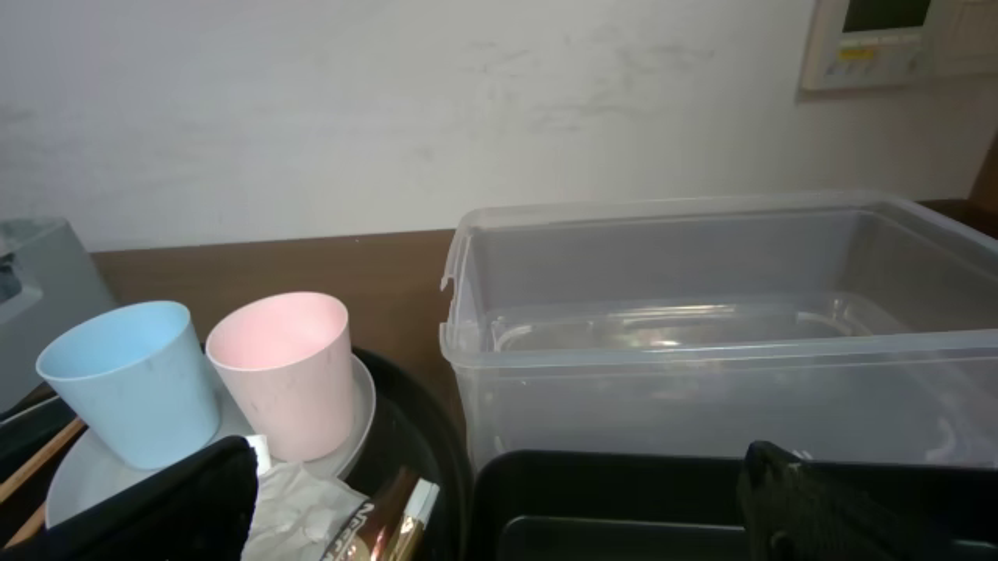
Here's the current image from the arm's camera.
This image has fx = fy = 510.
**How much approach distance remains between the fingertips and the blue cup (centimetres)? A rough figure will do.**
around 14 centimeters

**Say how the jaws should travel, in their own frame, to arrive at the plate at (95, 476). Report lengths in centimetres. A rough figure will do.**
left: 24 centimeters / down: 16 centimeters / forward: 15 centimeters

**In this picture, the blue cup is left of the gripper or right?**
left

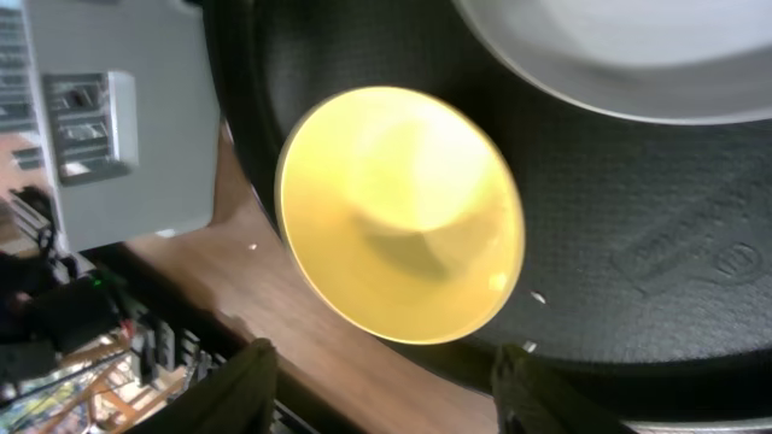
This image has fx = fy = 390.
**How much approach distance remains between the fingertips and the round tray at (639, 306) (centimetres)? A rough figure will do.**
around 8 centimeters

**In this picture, the round tray is left of the gripper or right?**
right

